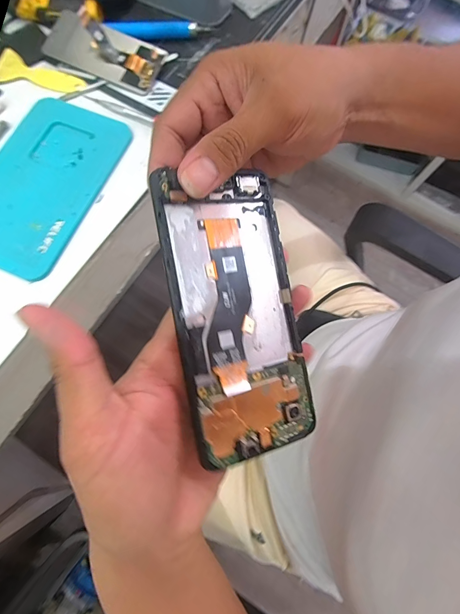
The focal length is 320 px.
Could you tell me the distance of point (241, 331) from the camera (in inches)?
6.97

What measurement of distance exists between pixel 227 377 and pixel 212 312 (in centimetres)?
3.6

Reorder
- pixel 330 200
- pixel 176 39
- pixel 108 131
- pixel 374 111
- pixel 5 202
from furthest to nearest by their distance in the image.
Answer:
pixel 330 200, pixel 176 39, pixel 108 131, pixel 5 202, pixel 374 111

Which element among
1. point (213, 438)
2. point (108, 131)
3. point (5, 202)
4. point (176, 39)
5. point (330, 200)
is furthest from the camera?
point (330, 200)

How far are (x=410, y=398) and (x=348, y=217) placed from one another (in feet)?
3.974

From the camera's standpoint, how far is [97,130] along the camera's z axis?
0.392 m

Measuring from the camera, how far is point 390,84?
0.664 ft

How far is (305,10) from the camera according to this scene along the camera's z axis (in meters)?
0.498

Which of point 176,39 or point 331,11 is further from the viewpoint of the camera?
point 331,11

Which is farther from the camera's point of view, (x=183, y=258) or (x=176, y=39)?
(x=176, y=39)

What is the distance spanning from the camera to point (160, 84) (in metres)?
0.415

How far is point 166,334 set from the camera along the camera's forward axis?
0.168m

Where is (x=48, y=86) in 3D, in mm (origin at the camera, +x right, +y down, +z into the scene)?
(-240, -289, 408)

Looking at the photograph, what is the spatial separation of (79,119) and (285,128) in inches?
13.66

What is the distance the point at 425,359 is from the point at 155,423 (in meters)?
0.181

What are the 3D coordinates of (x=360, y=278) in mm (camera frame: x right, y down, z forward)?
(211, -45, 520)

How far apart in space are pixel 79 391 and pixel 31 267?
0.881 ft

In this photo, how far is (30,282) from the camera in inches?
13.23

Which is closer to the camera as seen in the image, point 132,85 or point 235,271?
point 235,271

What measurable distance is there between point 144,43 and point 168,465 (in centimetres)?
51.0

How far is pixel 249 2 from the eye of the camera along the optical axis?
0.469 meters

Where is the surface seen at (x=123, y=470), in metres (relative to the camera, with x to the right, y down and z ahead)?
(-0.045, 0.069, 0.132)

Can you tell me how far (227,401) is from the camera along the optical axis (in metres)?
0.166
